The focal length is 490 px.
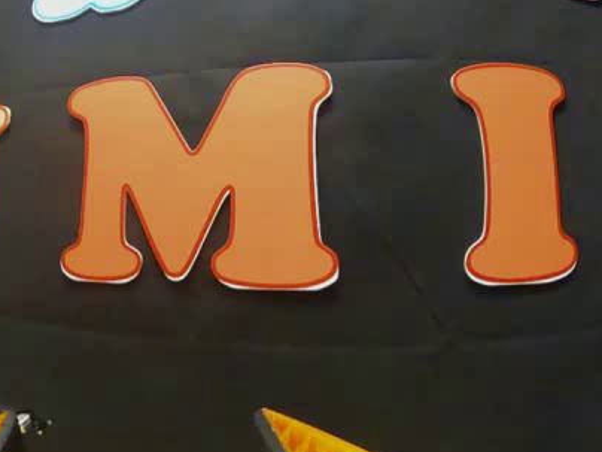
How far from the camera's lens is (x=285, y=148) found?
53.7 cm

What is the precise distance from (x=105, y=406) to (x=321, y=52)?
1.873 feet

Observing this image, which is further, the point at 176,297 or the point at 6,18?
the point at 6,18

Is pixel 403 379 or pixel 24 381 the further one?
pixel 24 381

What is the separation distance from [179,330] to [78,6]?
57.9cm

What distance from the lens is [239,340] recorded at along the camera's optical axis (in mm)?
529

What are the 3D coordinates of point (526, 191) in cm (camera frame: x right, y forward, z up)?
(26.2, 49.8, 4.0)

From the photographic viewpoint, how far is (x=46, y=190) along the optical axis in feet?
1.891

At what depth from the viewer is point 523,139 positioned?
0.504m

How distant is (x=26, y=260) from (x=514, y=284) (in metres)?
0.619

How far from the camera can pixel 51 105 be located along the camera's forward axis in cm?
59.3

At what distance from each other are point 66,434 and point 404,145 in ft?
1.969

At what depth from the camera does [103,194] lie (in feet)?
1.845

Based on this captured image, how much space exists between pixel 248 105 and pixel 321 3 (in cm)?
18.8

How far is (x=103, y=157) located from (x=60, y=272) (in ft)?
0.597

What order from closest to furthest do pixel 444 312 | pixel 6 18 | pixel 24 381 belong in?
pixel 444 312 < pixel 24 381 < pixel 6 18

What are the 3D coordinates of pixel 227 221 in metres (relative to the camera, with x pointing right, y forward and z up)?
(-0.083, 0.539, 0.006)

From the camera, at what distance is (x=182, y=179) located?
1.803 ft

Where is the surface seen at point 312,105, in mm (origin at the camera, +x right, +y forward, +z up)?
(18, 540, 155)

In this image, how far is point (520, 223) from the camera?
497mm

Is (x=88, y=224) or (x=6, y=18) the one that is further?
(x=6, y=18)

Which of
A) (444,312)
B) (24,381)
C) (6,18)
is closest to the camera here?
(444,312)

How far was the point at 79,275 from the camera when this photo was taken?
557 millimetres
